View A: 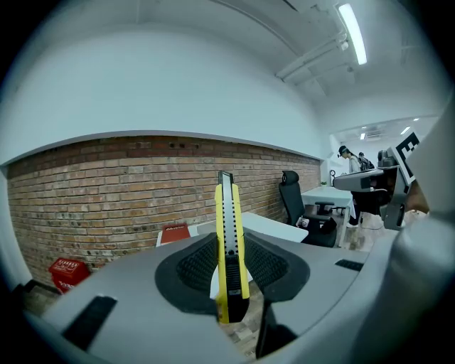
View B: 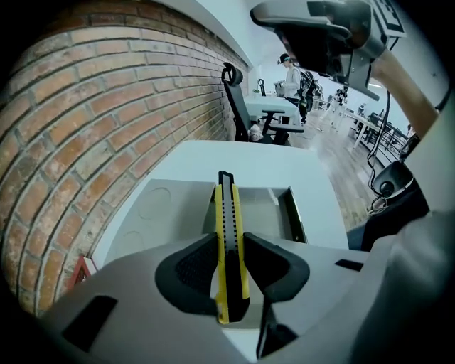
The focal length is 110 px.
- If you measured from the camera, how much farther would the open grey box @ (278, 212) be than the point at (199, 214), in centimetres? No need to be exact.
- 3 centimeters
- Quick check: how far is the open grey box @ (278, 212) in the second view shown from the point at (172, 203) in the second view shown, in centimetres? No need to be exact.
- 21 centimeters
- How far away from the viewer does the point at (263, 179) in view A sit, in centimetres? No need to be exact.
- 114 centimeters
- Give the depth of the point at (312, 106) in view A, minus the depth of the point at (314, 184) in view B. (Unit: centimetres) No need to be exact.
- 172 centimeters
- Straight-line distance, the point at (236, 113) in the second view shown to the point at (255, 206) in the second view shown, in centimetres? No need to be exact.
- 66 centimeters
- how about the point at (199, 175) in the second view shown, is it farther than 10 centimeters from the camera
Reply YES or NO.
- YES
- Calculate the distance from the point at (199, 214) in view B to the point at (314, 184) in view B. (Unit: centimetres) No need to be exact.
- 29 centimeters
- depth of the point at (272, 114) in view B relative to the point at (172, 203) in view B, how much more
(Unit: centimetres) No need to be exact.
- 76 centimeters
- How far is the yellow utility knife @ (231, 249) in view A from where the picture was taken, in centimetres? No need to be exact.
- 10 centimeters
